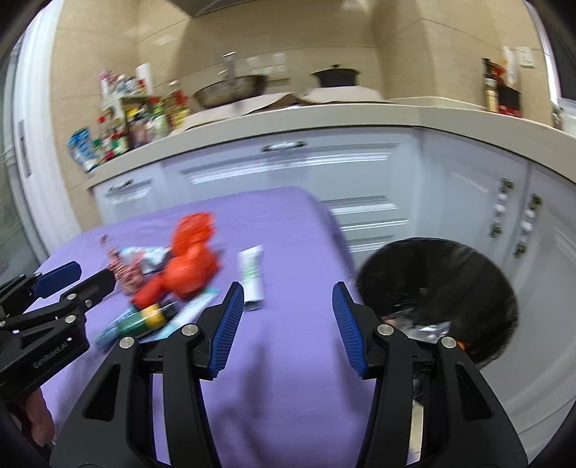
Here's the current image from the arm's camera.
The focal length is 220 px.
Depth-wise, of the point at column 219, row 283 and the point at column 447, row 235, the nearer is the point at column 219, row 283.
Depth-wise, of the point at column 196, row 144 and the point at column 243, row 210, the nearer is the point at column 243, row 210.
Depth-wise, of the point at column 228, row 91 and the point at column 250, row 210, the nearer is the point at column 250, row 210.
The point at column 199, row 149 sits 58 cm from the camera.
